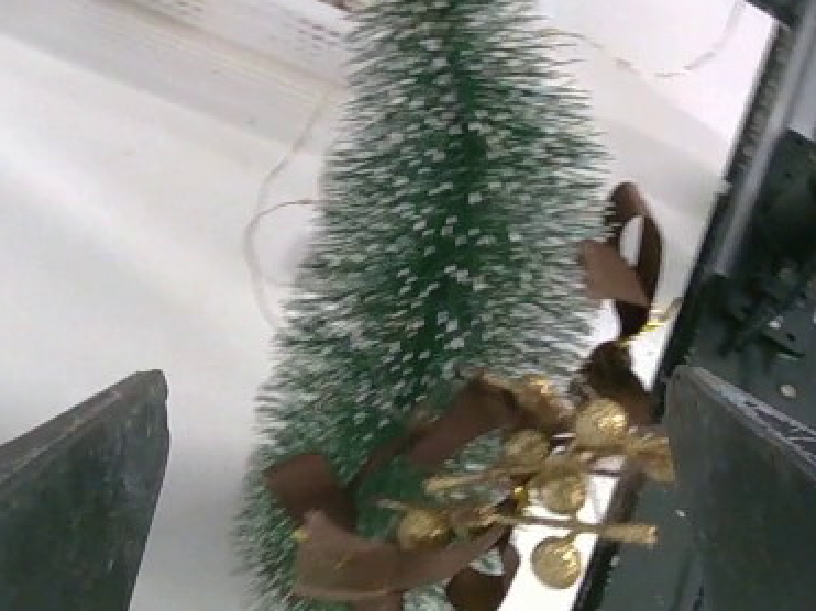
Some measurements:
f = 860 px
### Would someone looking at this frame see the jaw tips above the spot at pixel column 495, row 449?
Yes.

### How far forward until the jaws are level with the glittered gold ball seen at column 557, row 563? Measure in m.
0.008 m from the fingertips.

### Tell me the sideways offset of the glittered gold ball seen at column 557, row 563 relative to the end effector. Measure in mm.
Roughly 38 mm right.

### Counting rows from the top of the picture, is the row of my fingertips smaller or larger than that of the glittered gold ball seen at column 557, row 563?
The row number is smaller for the fingertips.

